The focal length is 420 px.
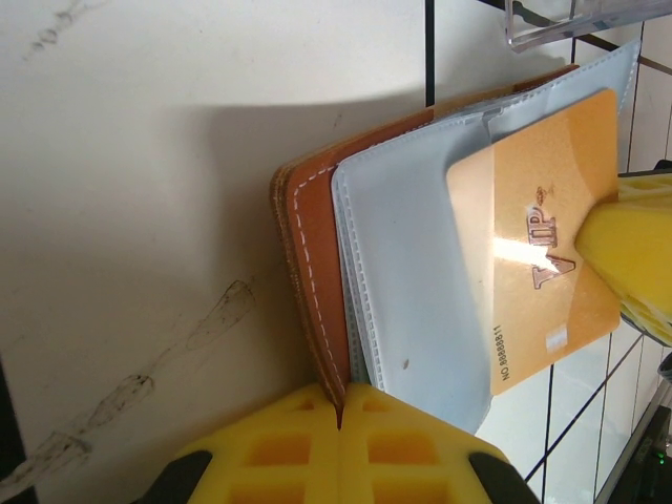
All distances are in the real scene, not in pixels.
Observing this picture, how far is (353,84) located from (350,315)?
0.05 meters

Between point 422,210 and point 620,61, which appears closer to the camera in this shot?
point 422,210

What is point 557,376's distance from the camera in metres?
0.21

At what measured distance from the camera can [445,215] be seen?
99mm

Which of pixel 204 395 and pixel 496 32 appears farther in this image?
pixel 496 32

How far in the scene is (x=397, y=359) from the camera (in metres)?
0.09

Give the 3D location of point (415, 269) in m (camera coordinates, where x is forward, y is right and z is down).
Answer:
(0.094, 0.018, 0.003)

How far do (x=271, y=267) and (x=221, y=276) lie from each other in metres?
0.01

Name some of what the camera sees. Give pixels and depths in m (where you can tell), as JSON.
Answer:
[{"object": "clear sleeve", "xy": [404, 273]}, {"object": "gold credit card", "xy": [536, 263], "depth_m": 0.124}]

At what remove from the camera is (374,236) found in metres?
0.08

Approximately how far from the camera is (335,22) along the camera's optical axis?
0.09 meters

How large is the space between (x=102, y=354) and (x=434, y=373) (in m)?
0.07

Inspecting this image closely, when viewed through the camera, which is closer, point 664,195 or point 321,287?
point 321,287

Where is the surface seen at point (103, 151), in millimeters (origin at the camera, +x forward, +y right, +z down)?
(60, -34, -15)

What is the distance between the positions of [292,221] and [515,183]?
0.07 meters

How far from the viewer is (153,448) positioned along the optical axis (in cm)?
7.1

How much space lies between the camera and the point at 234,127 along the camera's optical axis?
74 mm

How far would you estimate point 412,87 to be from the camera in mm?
104
